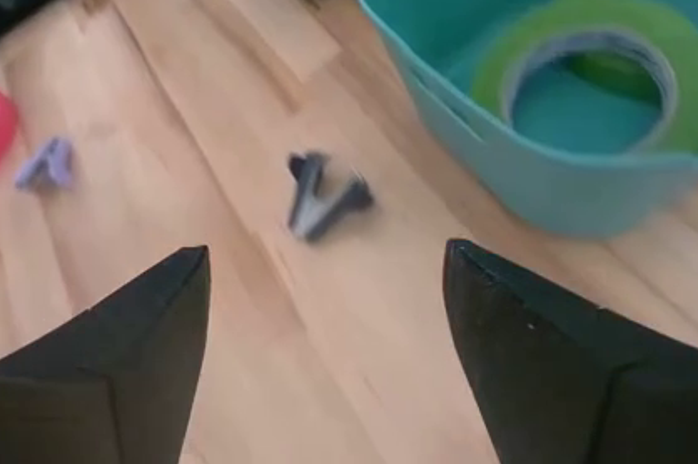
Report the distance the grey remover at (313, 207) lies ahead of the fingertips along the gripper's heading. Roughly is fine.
About 9 inches
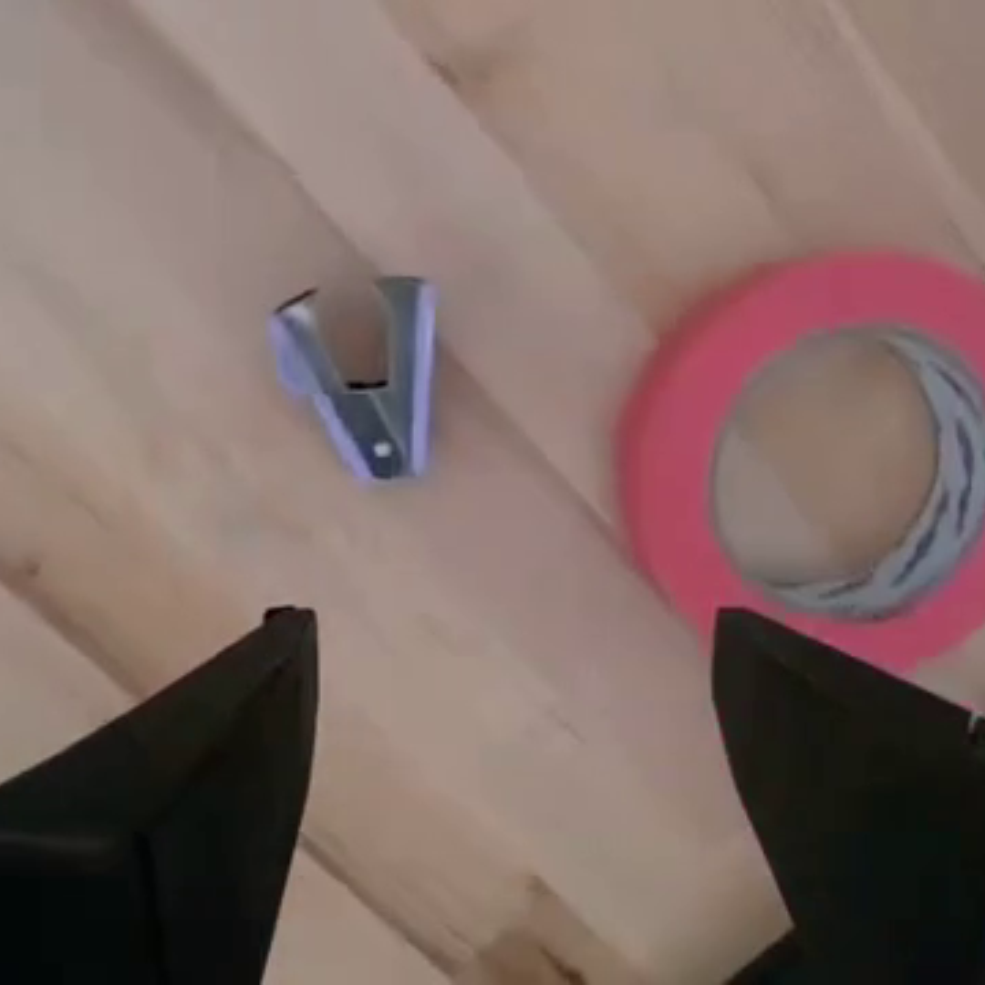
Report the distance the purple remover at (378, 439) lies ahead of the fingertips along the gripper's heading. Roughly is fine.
About 5 inches
